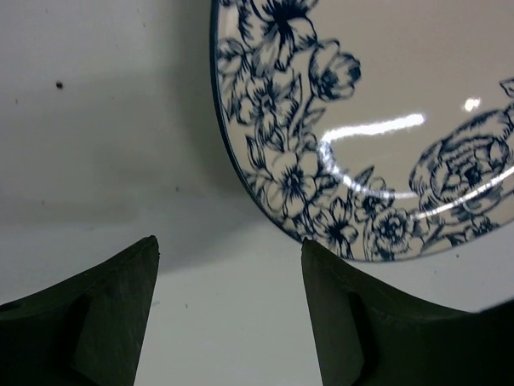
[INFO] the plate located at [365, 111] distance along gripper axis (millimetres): 44
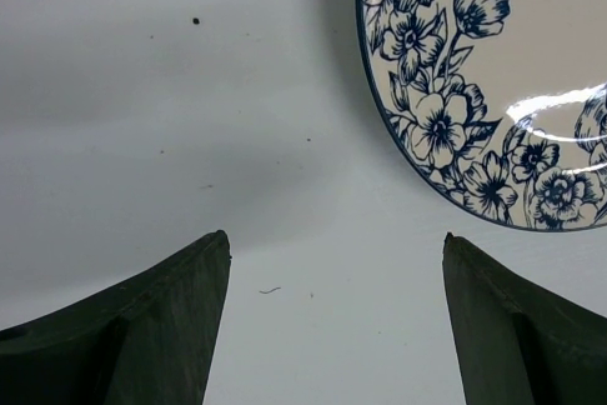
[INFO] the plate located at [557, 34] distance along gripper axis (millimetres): 91
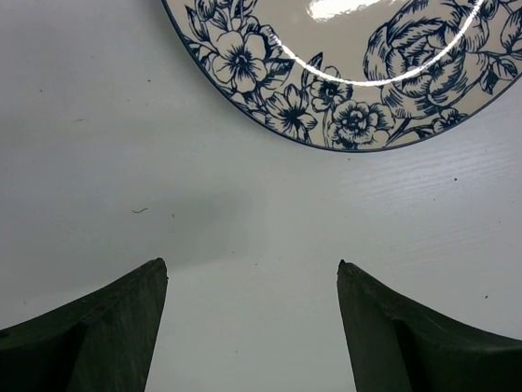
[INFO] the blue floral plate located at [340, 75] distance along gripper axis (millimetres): 110
